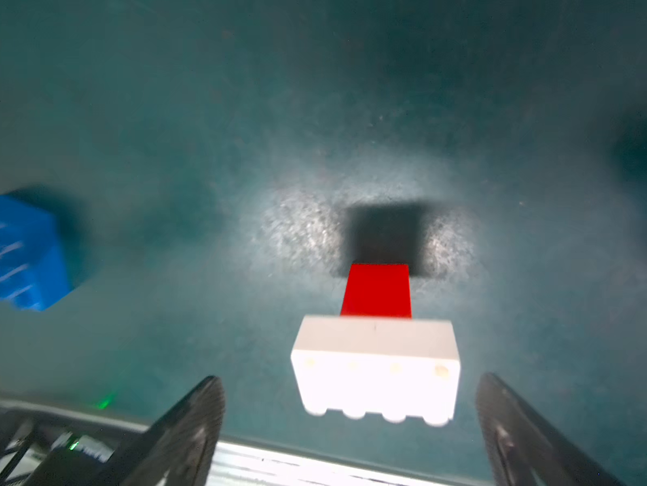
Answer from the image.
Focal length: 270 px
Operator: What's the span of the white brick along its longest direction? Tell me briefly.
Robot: around 0.065 metres
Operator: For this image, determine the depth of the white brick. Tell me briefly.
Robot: It's roughly 0.106 metres from the lens.
